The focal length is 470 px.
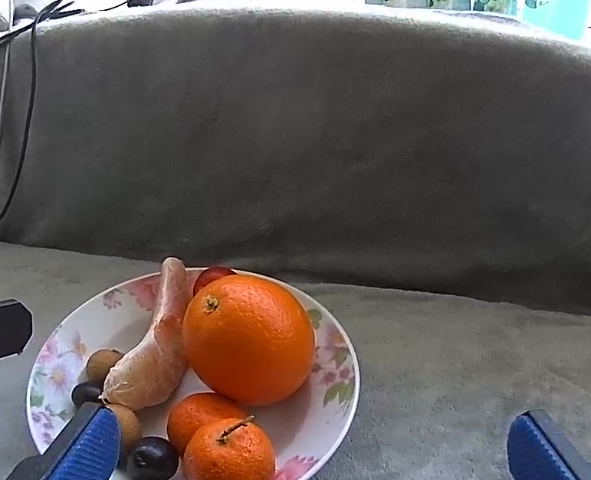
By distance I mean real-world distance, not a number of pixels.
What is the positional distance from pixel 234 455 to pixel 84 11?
1.319ft

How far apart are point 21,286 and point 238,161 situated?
8.06 inches

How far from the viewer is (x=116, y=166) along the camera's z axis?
1.178ft

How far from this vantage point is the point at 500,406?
0.248m

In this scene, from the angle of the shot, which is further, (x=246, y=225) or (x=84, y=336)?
(x=246, y=225)

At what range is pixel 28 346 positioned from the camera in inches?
11.15

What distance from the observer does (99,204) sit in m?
0.381

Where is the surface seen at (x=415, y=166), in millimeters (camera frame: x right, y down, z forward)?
(83, -52, 317)

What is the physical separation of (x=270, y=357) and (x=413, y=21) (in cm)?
22.3

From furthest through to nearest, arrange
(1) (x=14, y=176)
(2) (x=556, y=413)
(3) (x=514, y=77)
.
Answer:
1. (1) (x=14, y=176)
2. (3) (x=514, y=77)
3. (2) (x=556, y=413)

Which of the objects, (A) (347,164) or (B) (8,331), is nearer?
(B) (8,331)

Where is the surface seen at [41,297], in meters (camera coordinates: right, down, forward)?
(-0.198, 0.041, 0.329)

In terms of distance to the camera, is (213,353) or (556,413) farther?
(556,413)

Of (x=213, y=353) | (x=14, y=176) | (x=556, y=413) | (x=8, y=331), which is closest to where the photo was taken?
(x=8, y=331)

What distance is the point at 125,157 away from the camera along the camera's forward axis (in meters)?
0.354

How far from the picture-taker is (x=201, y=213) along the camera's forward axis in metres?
0.370

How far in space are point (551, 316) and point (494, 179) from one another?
0.115m

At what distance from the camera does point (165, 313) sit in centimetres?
25.8

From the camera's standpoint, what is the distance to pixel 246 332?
0.208 m

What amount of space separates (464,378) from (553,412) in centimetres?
6.2

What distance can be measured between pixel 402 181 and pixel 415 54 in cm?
9.0

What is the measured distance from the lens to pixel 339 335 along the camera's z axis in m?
0.261

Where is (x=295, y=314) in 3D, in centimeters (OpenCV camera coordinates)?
(0.0, 3.6, 22.6)
